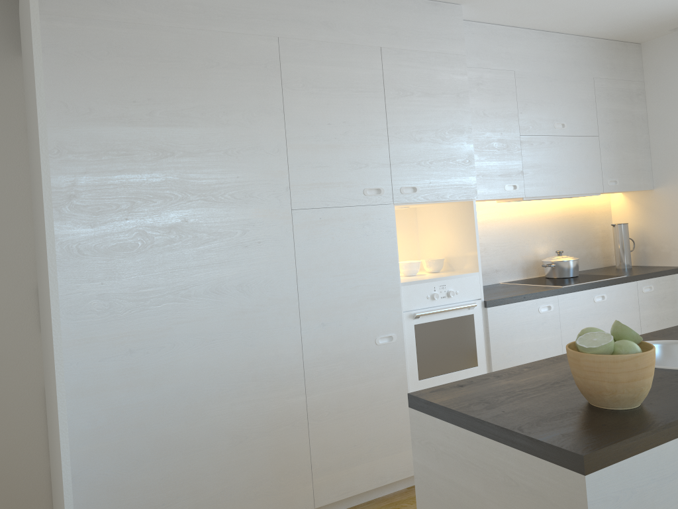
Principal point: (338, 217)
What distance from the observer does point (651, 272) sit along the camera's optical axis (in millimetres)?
4234

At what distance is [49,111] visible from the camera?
2.37 m

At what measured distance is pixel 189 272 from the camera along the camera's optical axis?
2.60 meters

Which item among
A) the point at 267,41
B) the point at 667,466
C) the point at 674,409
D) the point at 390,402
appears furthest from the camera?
the point at 390,402

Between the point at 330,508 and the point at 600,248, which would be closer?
the point at 330,508

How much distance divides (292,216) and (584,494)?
1.92 m

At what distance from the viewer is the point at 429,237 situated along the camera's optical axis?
151 inches

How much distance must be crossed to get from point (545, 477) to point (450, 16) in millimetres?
2773

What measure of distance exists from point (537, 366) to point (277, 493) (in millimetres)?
1510

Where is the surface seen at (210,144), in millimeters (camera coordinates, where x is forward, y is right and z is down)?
(2684, -590, -333)

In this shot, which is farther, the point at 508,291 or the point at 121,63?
the point at 508,291

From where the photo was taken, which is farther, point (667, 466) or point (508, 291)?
point (508, 291)

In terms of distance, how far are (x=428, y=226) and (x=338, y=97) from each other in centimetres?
121

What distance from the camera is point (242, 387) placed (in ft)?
8.84

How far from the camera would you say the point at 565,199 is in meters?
4.66

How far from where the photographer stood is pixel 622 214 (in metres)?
4.84

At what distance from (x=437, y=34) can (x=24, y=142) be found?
7.43 feet

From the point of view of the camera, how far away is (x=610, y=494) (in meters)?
1.20

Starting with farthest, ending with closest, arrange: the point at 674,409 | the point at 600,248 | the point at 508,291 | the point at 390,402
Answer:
1. the point at 600,248
2. the point at 508,291
3. the point at 390,402
4. the point at 674,409

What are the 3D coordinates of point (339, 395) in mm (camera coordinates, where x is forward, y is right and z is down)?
(2931, 2, 892)

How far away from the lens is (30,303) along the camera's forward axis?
283cm

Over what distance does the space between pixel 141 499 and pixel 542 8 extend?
11.3 feet

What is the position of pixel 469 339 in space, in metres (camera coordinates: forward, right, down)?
(3.38, 0.75, 0.70)
